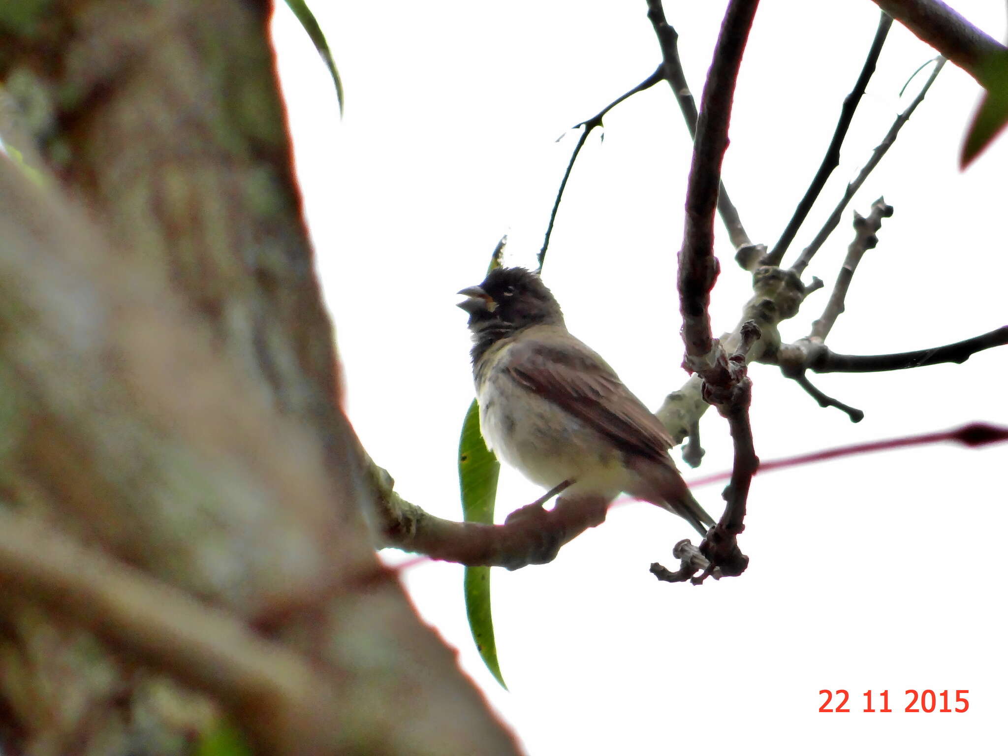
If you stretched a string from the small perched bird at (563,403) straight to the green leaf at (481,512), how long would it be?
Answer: Roughly 74 mm.
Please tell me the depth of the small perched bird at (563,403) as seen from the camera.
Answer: About 461 mm.
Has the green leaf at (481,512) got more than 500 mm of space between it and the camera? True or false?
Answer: False
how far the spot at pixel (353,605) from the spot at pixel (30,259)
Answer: Roughly 63 mm in a straight line.
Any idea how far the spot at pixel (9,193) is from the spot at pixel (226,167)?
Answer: Around 29 mm, point to point.
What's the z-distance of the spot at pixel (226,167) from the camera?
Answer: The depth is 197 mm.
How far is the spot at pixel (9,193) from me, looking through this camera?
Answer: Depth: 190 mm.
